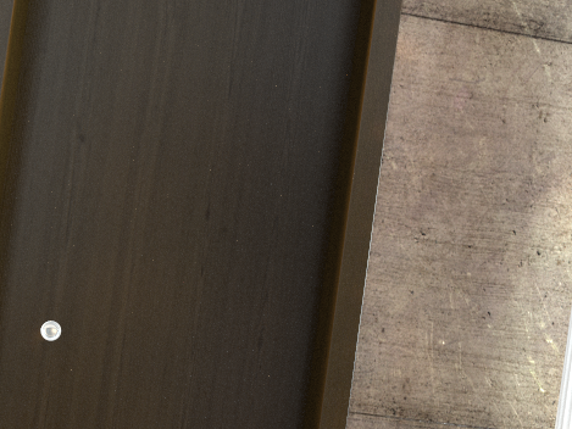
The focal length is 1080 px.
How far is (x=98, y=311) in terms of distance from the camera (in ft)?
9.27

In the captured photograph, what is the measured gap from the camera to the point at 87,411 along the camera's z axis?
2807 millimetres

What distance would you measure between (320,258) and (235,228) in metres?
0.24

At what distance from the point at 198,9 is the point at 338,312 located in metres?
0.89

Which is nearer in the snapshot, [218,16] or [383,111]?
[383,111]

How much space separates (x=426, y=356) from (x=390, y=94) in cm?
66

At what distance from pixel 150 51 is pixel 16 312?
0.76 meters

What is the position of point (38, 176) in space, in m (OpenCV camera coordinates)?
(-0.64, -0.10, 2.82)

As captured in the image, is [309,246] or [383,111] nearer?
[383,111]

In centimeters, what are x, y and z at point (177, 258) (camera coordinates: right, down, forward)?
(-29, 12, 286)

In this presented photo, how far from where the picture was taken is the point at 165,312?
2846 millimetres

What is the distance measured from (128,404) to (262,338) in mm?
392

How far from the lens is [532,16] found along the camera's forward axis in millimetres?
2769

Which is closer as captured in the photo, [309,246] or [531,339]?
[531,339]

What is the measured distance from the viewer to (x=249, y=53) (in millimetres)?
2910

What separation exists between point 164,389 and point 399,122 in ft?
3.04

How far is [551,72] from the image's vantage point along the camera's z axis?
277 centimetres

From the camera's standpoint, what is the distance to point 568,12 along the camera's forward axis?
2.78 meters

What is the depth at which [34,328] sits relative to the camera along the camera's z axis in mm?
2802

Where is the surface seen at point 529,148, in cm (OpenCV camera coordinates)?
(62, -17, 275)

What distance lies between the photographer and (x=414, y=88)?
2719 mm
